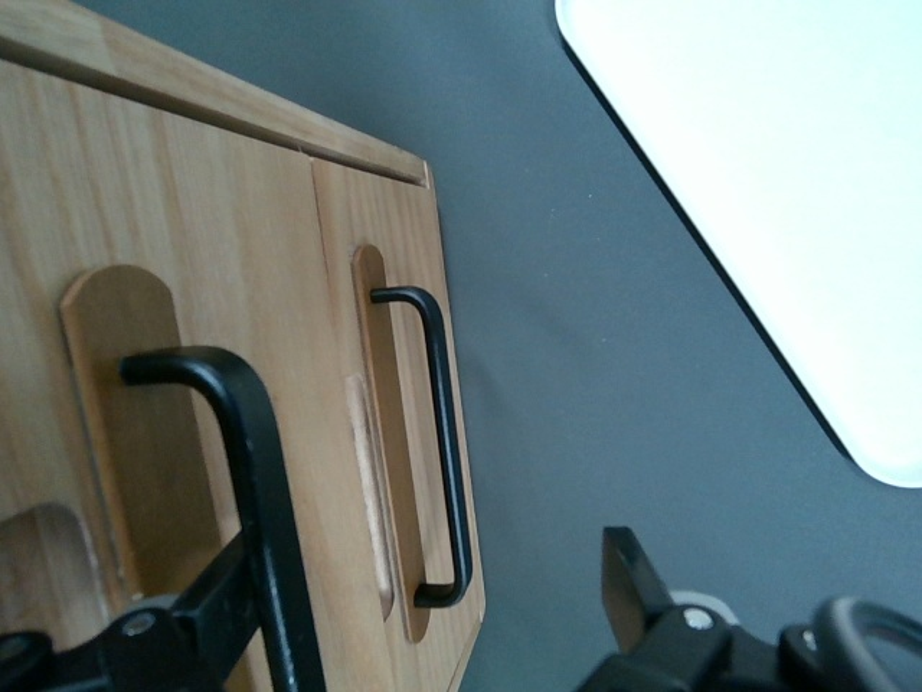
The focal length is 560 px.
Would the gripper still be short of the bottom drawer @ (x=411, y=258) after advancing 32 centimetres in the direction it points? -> No.
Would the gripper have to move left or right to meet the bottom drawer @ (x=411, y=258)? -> Left.
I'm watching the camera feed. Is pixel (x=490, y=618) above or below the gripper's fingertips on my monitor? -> Below.
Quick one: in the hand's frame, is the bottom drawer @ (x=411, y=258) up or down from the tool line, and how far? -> 8.2 centimetres up.
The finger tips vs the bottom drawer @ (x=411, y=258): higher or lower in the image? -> Lower.
